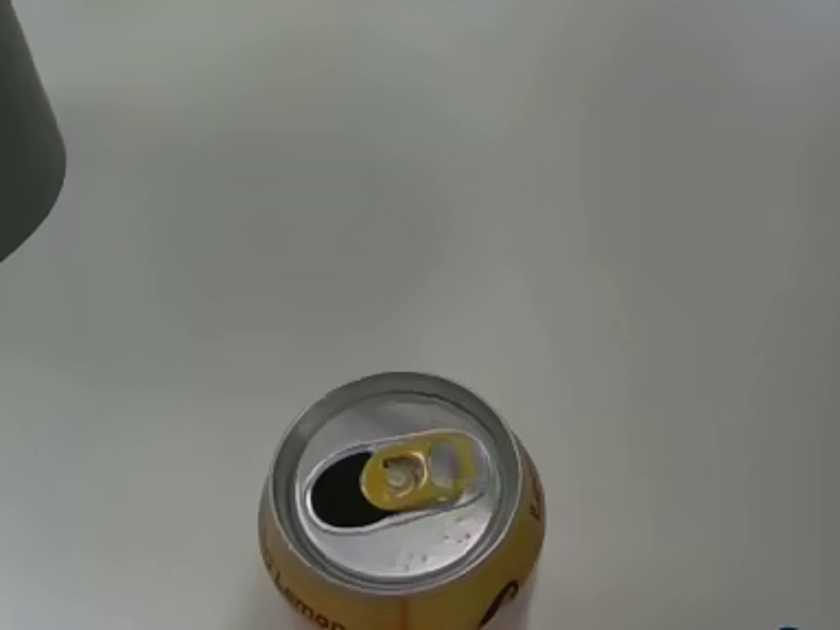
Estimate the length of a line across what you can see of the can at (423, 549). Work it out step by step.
Real size: about 6.0 cm
Opposite edges: (296, 615), (541, 489)
Size in pixels = sqrt((541 - 296)^2 + (615 - 489)^2) = 276 px
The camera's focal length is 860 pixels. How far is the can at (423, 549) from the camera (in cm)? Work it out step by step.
Distance = focal length * real size / size in pixels = 860 * 6.0 / 276 = 18.7 cm
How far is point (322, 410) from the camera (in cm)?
19.7
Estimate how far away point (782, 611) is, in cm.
29.8
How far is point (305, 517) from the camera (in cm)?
18.4
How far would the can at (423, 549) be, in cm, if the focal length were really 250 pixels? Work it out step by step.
Distance = focal length * real size / size in pixels = 250 * 6.0 / 276 = 5.4 cm
